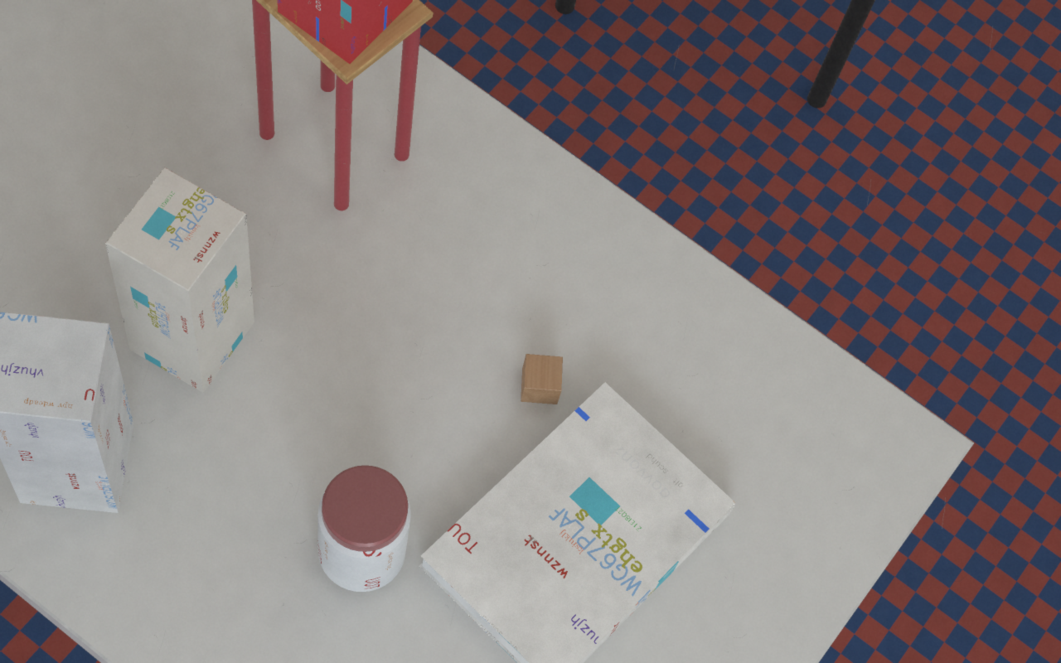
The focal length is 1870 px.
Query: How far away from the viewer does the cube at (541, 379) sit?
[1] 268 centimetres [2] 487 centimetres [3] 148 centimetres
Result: 3
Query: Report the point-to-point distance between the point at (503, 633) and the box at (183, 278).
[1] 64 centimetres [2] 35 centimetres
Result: 2
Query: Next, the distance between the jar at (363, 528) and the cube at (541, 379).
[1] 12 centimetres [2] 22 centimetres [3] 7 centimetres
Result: 2
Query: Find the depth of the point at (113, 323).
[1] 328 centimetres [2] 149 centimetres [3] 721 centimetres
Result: 2
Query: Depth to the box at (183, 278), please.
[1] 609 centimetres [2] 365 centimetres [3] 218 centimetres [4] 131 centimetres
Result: 4
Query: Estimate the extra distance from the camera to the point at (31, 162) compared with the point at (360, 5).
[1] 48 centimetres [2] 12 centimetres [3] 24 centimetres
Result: 3
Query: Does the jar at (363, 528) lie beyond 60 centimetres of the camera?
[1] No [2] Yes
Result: 2
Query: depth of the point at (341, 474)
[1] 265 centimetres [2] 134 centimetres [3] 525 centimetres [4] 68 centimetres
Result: 2
